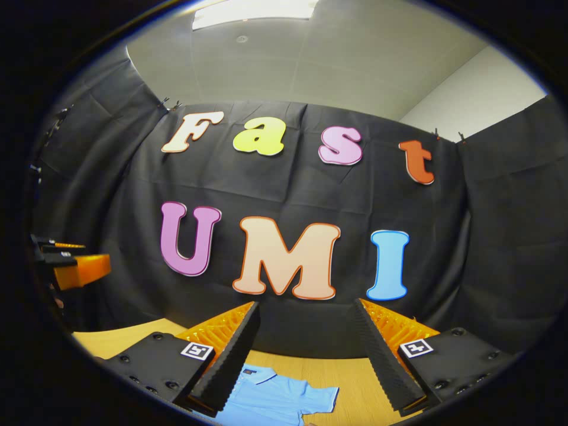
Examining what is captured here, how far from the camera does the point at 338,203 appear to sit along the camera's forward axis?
675mm

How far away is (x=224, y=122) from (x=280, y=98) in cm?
166.7

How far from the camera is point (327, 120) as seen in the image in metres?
0.834

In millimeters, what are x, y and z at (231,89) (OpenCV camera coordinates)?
(-725, -1754, 1822)

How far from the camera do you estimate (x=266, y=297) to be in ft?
1.911

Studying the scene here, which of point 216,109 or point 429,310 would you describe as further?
point 216,109

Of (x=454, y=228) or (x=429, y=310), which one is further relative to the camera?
(x=454, y=228)

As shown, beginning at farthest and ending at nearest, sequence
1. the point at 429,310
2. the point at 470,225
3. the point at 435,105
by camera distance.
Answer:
the point at 435,105 > the point at 470,225 > the point at 429,310

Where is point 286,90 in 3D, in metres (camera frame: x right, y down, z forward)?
(-0.037, -1.686, 1.852)

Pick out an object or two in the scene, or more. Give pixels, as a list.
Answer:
- lit panel [252, 9]

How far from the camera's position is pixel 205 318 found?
582 mm

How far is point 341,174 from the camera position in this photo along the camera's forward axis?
2.374 ft

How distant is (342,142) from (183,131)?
0.812 m

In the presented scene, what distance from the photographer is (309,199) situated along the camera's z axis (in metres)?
0.684

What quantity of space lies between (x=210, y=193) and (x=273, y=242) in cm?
31.3

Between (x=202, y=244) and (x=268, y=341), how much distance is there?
46.8 centimetres

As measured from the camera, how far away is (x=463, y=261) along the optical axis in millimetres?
539

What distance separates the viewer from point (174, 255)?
60.7 centimetres
